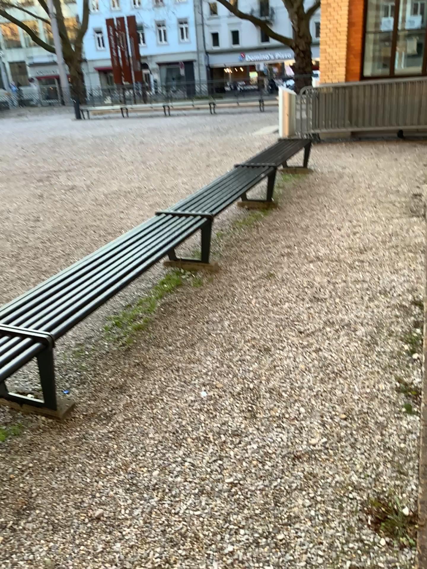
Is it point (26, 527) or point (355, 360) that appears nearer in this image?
point (26, 527)

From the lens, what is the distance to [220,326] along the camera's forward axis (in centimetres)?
312

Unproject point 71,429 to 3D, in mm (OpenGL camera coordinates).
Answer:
(-701, -747, -2328)

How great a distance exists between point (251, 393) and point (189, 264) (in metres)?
1.91

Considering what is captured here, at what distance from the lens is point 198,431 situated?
223 cm

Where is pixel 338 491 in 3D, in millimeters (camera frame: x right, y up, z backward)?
(500, -849, -1872)

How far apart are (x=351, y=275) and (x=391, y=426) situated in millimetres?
1674

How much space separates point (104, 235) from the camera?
4.87m

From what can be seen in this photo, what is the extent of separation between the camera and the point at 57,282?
2736mm

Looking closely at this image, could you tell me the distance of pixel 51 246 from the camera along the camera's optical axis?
473 centimetres

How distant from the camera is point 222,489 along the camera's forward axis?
1.90 metres

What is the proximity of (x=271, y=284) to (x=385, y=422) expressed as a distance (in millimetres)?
1618

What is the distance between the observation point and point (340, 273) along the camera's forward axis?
3.73 meters

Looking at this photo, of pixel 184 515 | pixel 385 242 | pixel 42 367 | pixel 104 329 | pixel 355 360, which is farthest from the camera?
pixel 385 242

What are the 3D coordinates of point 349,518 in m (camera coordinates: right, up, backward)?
(0.51, -0.90, -1.76)

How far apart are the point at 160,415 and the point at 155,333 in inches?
32.8

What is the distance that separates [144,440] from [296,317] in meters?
1.38

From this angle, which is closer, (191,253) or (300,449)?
(300,449)

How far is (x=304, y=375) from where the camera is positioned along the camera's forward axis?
2566 millimetres

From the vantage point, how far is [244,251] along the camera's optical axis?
4363 mm

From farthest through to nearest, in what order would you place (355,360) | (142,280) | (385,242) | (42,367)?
(385,242) → (142,280) → (355,360) → (42,367)

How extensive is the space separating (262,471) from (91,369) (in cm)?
127

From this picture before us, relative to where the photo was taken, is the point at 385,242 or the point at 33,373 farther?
the point at 385,242
